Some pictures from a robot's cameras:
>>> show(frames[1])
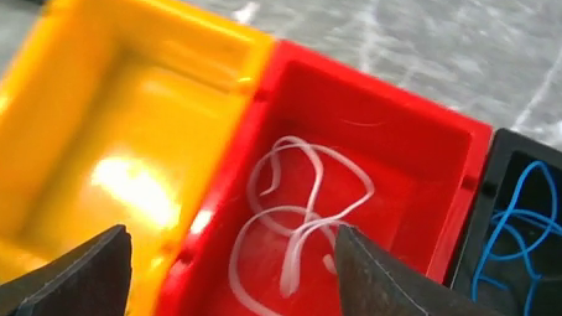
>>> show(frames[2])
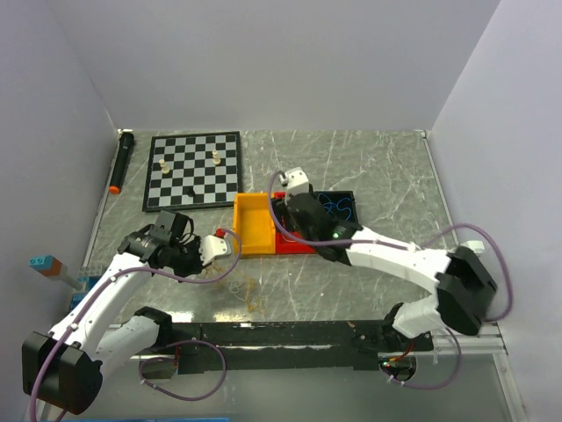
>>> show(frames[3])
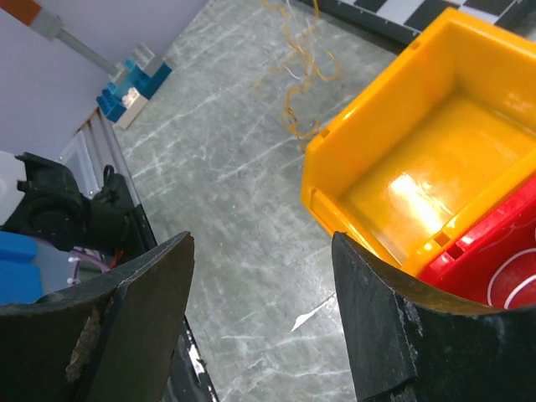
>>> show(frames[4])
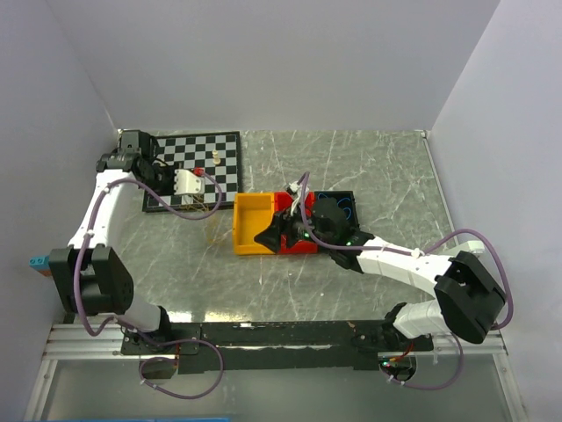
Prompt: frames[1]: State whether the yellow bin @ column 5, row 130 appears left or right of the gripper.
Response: left

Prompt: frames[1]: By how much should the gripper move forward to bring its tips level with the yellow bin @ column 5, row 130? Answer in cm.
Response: 9.7

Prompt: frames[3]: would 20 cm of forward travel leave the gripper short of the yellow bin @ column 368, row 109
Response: No.

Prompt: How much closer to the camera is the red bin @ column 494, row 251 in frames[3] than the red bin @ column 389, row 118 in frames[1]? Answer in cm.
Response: 5.6

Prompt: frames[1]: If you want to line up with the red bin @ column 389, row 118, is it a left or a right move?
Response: right

